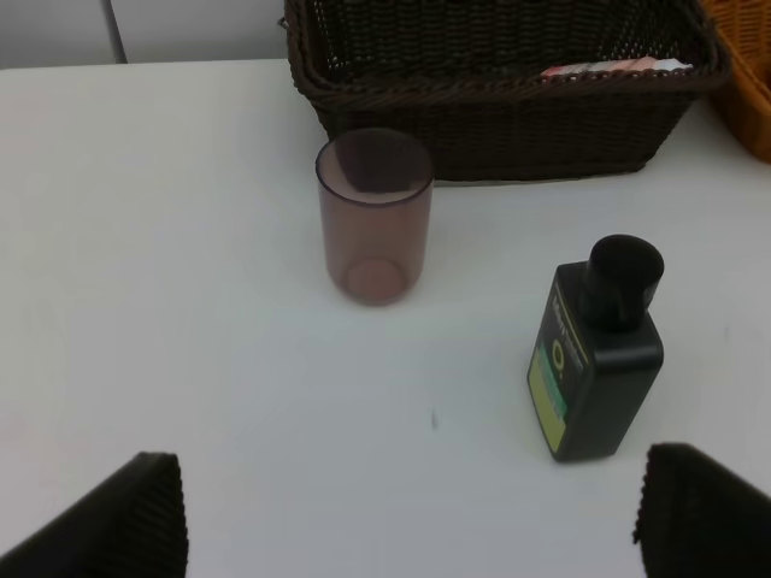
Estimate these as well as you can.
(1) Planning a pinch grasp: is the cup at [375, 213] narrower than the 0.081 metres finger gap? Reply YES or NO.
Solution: YES
